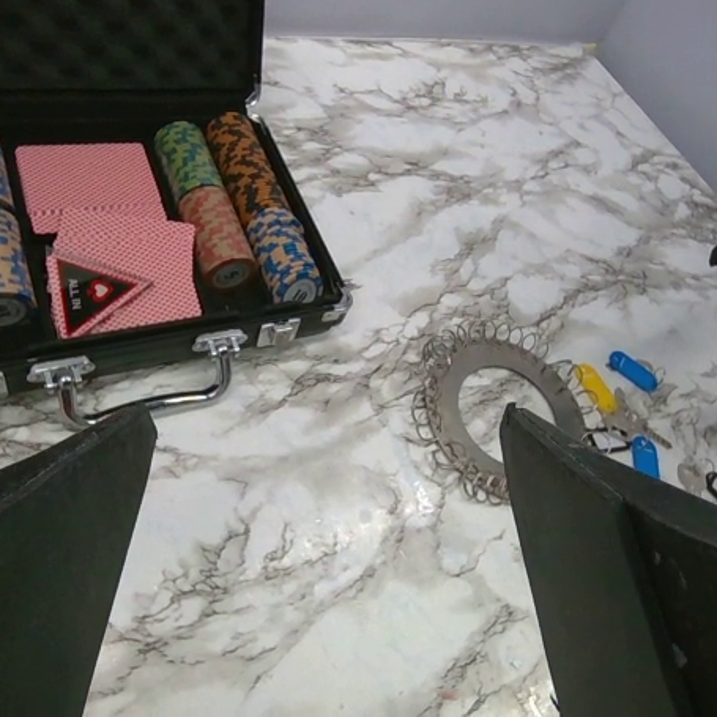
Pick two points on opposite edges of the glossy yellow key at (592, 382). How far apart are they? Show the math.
Real size ≈ 4.7 cm
Endpoints: (580, 364), (612, 411)
Size in pixels = √((612 − 580)² + (411 − 364)²) = 57 px
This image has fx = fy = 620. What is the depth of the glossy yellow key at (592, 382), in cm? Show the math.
Distance = focal length × real size / size in pixels = 620 × 4.7 / 57 = 51.1 cm
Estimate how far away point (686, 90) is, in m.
0.828
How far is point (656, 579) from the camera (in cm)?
7.6
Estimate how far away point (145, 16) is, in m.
0.456
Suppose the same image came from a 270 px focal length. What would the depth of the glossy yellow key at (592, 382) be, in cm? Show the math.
Distance = focal length × real size / size in pixels = 270 × 4.7 / 57 = 22.3 cm
